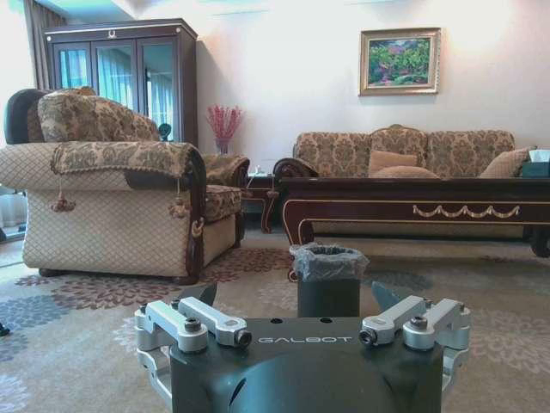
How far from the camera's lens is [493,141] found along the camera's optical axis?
3.079m

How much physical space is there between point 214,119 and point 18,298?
2.548m

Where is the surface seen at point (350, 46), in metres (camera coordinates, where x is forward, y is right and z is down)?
(3.483, 0.761, -1.707)

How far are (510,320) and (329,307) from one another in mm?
696

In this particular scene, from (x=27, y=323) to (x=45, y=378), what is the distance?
0.405 metres

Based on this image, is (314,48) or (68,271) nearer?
(68,271)

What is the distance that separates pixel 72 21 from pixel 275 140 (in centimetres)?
271.3

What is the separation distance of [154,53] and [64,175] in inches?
96.72

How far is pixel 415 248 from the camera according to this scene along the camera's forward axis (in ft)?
7.851

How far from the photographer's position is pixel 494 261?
203.2cm

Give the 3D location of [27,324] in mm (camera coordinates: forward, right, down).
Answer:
(1158, -860, 391)

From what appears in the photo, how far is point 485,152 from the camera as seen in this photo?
3075 mm

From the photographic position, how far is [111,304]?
4.451 ft

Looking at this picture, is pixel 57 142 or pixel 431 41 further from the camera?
pixel 431 41

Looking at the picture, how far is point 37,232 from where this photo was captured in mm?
1651

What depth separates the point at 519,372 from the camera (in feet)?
2.911

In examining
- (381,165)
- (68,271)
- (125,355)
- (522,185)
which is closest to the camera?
(125,355)

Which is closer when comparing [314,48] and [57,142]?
[57,142]

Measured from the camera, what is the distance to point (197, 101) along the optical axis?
12.341ft

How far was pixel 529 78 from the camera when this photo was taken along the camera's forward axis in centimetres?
325.5

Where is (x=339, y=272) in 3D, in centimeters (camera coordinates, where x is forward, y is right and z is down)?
(104.0, 19.4, 18.7)

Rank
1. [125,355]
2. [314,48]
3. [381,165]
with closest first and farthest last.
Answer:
[125,355]
[381,165]
[314,48]

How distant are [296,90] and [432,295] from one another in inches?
108.10
